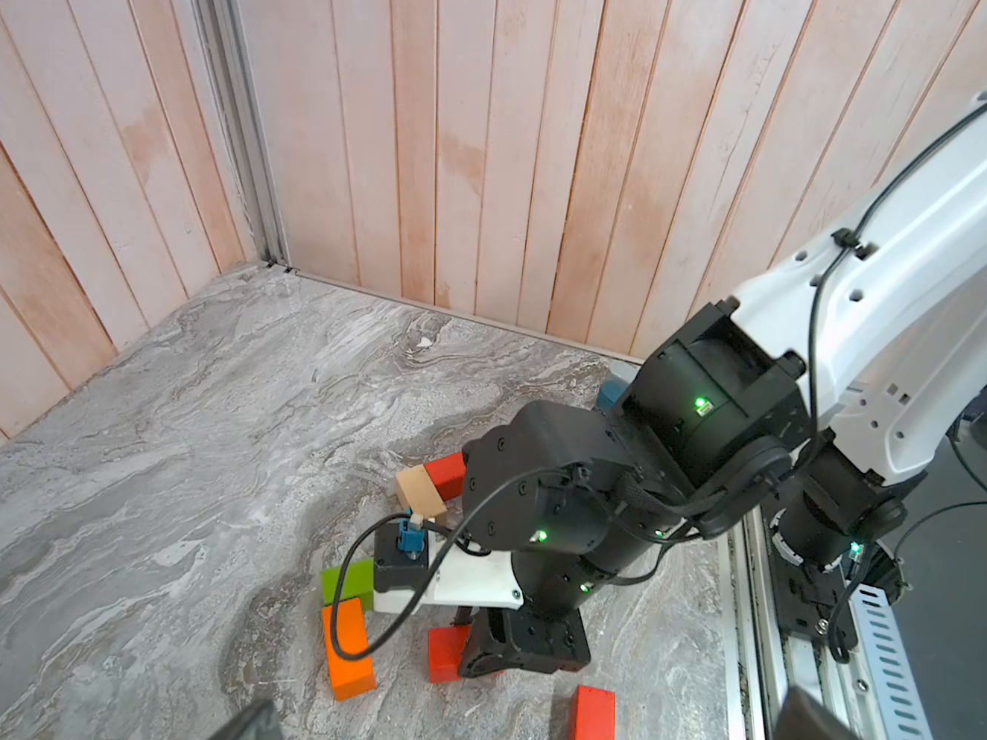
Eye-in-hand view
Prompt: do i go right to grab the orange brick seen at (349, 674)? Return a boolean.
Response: false

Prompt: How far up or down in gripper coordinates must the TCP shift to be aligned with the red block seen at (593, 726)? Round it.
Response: 25 cm down

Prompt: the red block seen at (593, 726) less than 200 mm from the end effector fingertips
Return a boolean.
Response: false

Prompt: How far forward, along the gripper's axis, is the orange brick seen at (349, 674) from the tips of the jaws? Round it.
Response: approximately 18 cm

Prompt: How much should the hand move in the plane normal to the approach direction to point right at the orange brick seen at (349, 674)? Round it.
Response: 13 cm to the left and 22 cm down

